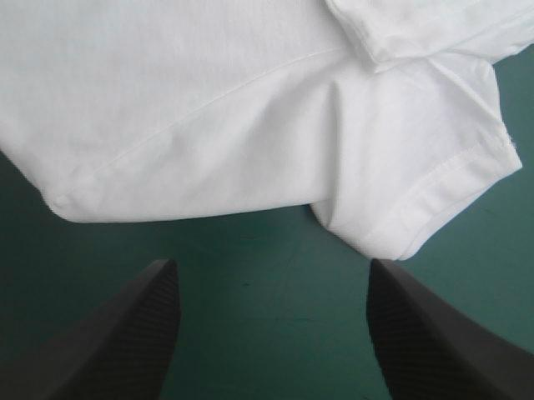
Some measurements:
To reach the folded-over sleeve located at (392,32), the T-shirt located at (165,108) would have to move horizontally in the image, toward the right.
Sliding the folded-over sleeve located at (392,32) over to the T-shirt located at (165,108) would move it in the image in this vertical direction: down.
